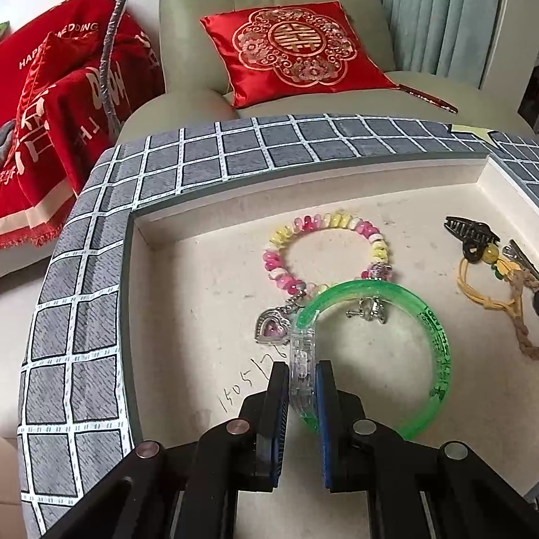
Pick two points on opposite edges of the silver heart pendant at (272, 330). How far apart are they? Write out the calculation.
Physical size ≈ 1.8 cm
Edges: (271, 345), (274, 308)
Size in pixels = √((274 − 271)² + (345 − 308)²) = 37 px
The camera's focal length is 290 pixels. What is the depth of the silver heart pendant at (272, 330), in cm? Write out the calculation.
Depth = focal length × physical size / size in pixels = 290 × 1.8 / 37 = 14.1 cm
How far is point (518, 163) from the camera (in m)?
0.276
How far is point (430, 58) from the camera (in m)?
0.720
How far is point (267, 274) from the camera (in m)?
0.163
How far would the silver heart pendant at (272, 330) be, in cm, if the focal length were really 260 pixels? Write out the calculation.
Depth = focal length × physical size / size in pixels = 260 × 1.8 / 37 = 12.6 cm
